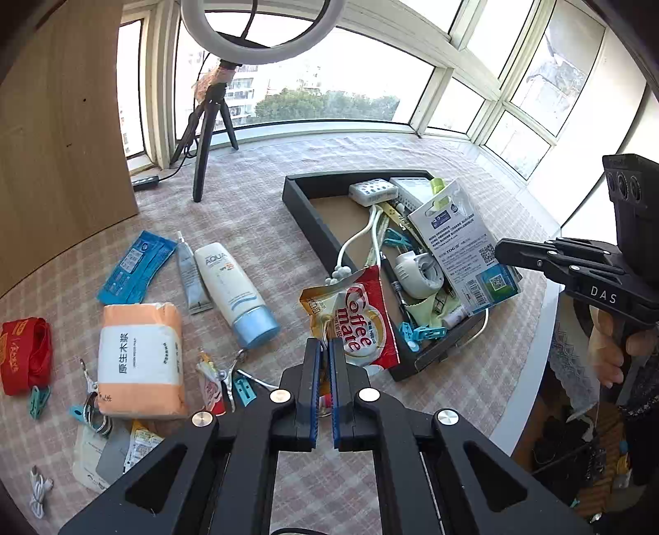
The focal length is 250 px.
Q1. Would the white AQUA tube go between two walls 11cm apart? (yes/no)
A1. Yes

